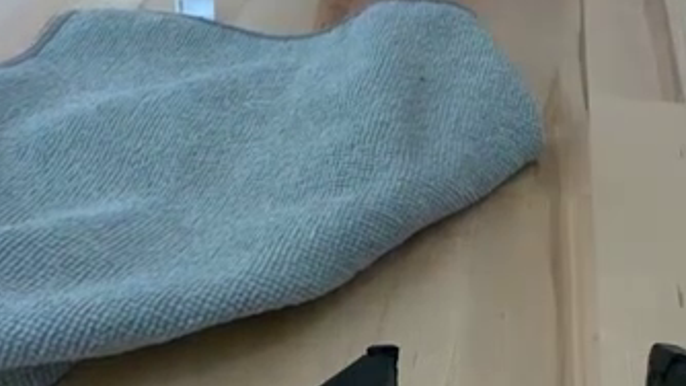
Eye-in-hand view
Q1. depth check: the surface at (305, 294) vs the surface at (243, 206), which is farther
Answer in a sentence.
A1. The surface at (243, 206) is more distant.

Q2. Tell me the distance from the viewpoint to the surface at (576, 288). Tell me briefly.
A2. Roughly 21.0 cm.

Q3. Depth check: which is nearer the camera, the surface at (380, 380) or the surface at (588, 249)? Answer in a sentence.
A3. That's the surface at (380, 380).

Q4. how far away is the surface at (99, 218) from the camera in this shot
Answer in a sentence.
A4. That's 23.7 cm.

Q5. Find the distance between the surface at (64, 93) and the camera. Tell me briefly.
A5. Roughly 31.4 cm.

